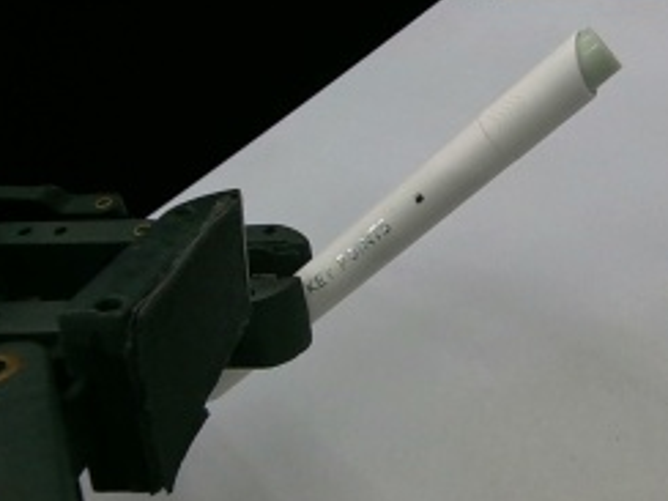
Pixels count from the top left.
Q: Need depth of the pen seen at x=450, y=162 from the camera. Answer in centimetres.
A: approx. 12.4 cm
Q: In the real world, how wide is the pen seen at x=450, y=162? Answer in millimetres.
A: approx. 10 mm
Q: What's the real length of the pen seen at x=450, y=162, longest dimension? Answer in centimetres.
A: approx. 8.8 cm
